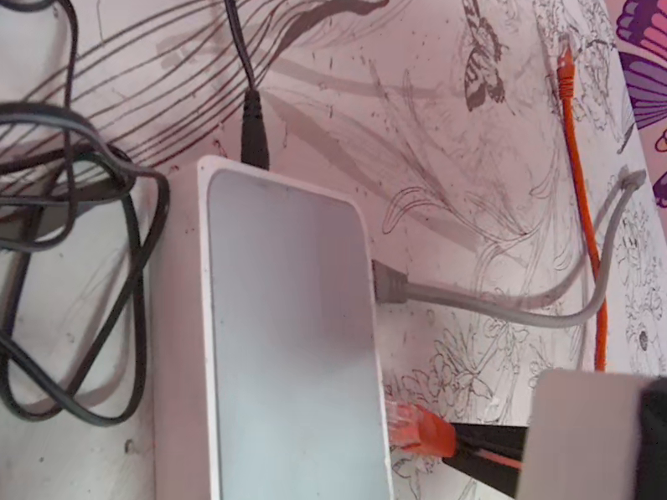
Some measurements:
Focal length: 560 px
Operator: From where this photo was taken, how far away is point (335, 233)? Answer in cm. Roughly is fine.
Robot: around 17 centimetres
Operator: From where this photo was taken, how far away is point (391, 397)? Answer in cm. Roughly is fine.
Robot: around 22 centimetres
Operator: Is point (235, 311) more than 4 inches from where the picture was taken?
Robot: yes
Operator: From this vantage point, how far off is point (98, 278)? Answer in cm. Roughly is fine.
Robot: around 13 centimetres
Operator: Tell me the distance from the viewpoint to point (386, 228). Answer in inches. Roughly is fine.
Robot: around 9 inches
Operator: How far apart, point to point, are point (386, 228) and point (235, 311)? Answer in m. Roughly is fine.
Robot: around 0.11 metres
